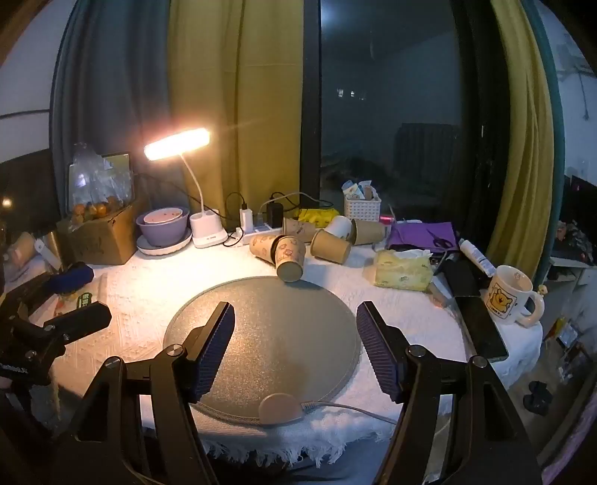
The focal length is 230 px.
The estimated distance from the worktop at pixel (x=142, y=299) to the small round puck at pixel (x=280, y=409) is 352 mm.
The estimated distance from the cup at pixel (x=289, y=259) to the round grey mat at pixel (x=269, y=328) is 144 mm.
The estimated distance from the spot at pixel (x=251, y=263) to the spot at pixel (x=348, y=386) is 358 mm.
